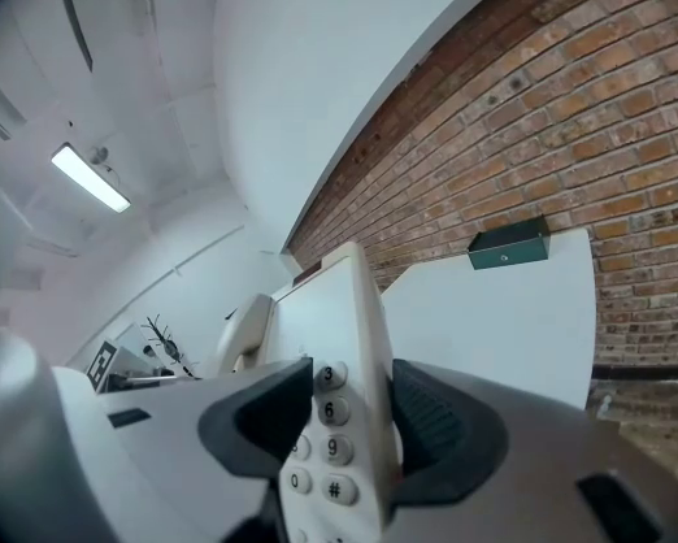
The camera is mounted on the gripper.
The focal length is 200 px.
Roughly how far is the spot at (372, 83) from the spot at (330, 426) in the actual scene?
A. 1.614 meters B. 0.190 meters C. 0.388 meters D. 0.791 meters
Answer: D.
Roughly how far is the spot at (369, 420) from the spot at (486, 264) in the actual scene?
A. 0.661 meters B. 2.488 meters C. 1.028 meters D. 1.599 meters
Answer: A.
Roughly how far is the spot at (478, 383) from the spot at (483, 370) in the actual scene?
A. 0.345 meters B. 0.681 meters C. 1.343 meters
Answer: A.
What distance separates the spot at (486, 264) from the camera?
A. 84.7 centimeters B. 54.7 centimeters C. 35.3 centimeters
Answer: B.
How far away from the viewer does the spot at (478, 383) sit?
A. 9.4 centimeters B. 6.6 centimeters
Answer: B.
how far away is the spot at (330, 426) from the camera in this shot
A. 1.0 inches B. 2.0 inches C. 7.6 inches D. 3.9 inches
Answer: D.
